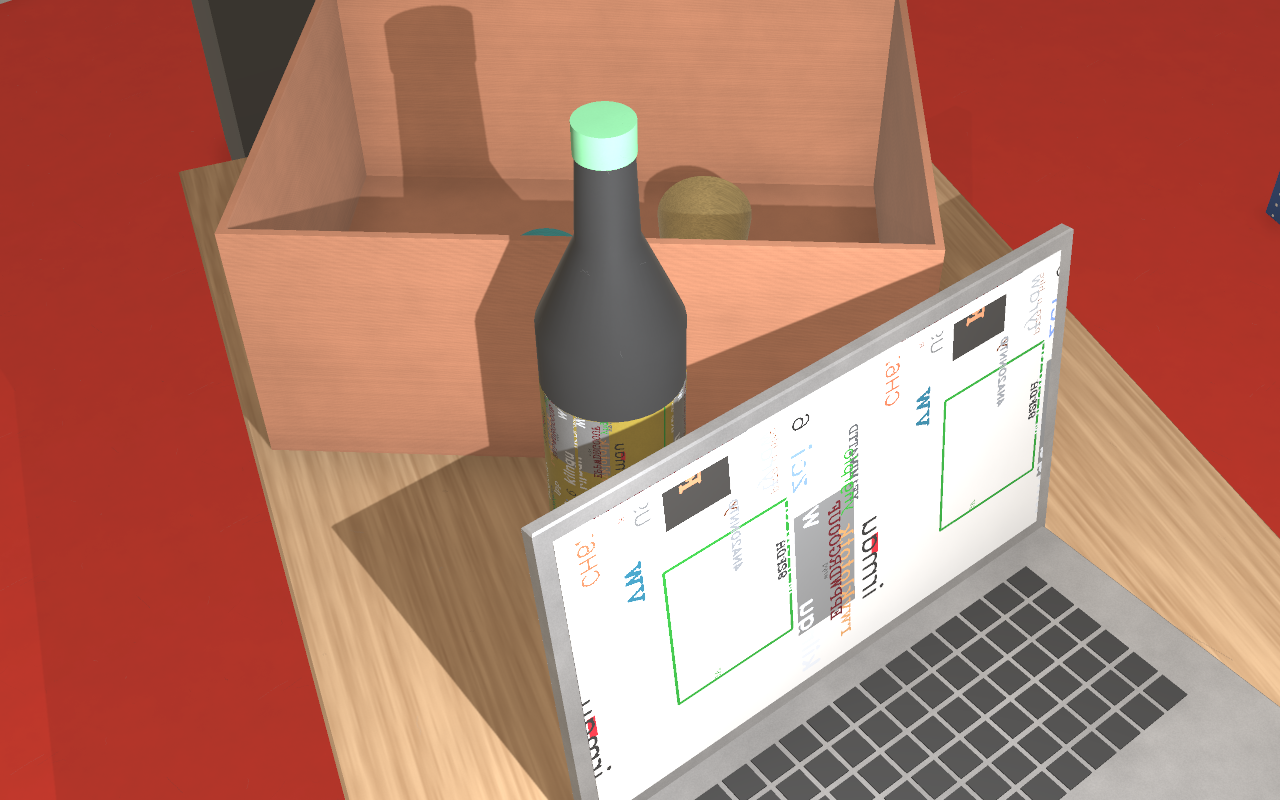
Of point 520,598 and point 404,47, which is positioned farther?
point 404,47

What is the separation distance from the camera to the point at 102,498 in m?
2.119

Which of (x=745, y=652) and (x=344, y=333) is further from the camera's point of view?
(x=344, y=333)

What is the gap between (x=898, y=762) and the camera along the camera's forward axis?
2.440ft

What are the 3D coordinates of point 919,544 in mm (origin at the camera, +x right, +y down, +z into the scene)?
(148, 77, 782)

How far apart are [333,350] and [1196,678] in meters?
0.515

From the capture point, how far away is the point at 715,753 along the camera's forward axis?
750 mm

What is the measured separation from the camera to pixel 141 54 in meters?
3.018

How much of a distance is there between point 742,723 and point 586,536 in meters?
0.192

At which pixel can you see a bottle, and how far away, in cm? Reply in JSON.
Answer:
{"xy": [607, 322], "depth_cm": 69.6}

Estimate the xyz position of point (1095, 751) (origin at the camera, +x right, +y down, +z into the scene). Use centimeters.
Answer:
(23.1, 17.8, 74.7)

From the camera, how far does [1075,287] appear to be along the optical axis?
7.987 ft

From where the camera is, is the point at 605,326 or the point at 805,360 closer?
the point at 605,326

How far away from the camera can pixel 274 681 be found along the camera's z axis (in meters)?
1.883

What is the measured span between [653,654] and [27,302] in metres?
2.058

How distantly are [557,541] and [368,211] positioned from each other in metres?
0.567

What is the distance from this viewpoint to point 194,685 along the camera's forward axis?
1.880 meters

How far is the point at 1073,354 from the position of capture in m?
0.984
